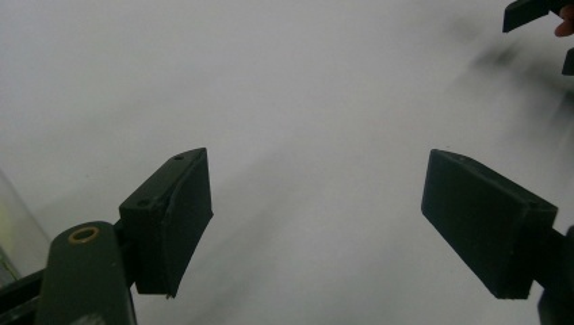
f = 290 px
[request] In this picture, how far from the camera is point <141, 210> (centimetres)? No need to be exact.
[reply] Looks like 6 centimetres.
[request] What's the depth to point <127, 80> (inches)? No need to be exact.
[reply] Somewhere near 7 inches.
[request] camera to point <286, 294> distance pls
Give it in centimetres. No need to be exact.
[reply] Maybe 15 centimetres.
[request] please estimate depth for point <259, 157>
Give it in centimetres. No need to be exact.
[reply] Approximately 18 centimetres.
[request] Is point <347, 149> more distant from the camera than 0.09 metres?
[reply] yes
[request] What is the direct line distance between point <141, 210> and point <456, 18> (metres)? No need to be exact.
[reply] Roughly 0.39 metres in a straight line.
